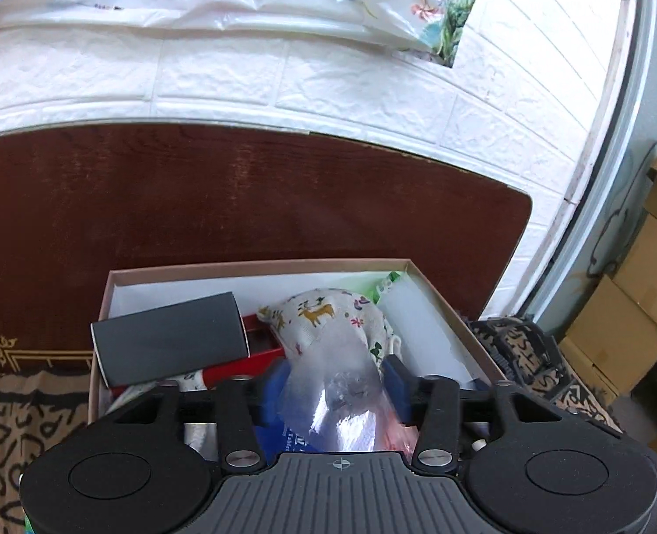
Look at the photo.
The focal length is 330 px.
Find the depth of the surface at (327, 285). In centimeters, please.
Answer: 31.5 centimeters
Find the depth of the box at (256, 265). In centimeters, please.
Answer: 28.2 centimeters
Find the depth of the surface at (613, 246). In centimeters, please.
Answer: 80.9 centimeters
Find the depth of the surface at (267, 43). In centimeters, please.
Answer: 21.5 centimeters
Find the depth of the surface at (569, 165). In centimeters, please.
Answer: 47.7 centimeters
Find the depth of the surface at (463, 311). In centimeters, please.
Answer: 47.8 centimeters
